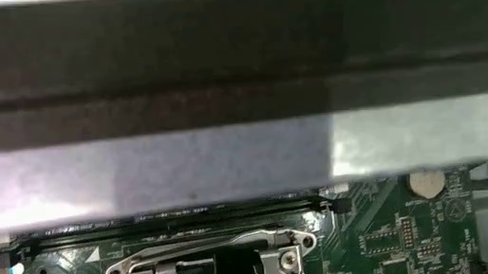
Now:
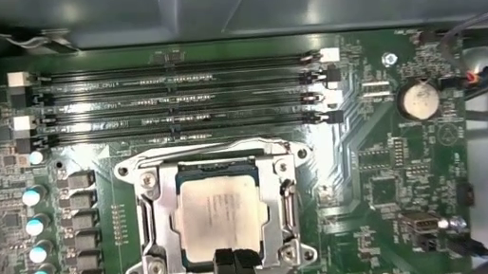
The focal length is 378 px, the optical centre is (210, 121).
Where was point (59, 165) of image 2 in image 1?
[43, 273]
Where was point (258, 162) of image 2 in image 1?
[263, 256]
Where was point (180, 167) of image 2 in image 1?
[179, 267]
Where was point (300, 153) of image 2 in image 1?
[306, 241]
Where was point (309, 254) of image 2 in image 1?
out of view
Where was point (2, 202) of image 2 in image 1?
out of view
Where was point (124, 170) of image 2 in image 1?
[117, 273]
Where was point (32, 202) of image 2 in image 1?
out of view
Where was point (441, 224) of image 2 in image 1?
out of view
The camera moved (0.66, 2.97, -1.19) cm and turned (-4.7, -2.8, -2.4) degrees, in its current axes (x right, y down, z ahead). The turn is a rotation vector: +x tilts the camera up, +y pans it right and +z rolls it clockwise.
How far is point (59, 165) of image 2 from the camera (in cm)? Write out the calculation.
Same point in image 1: (43, 273)
Lens distortion: small
Corrected for the turn = (43, 273) rotated by (4.7, 2.8, 2.4) degrees = (64, 229)
Disparity in y = 229 - 165 = 64 px
Pixels from centre = 229 - 121 = 108 px
Depth = (focal length * move down - pixels from centre * move ahead) / disparity = (378 * 2.97 - 108 * (-1.19)) / 64 = (1122.66 - (-128.52)) / 64 = 1251.18 / 64 = 19.5 cm
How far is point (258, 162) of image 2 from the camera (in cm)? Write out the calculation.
Same point in image 1: (263, 256)
Lens distortion: small
Corrected for the turn = (263, 256) rotated by (4.7, 2.8, 2.4) degrees = (275, 225)
Disparity in y = 225 - 162 = 63 px
Pixels from centre = 225 - 121 = 104 px
Depth = (focal length * move down - pixels from centre * move ahead) / disparity = (378 * 2.97 - 104 * (-1.19)) / 63 = (1122.66 - (-123.76)) / 63 = 1246.42 / 63 = 19.8 cm
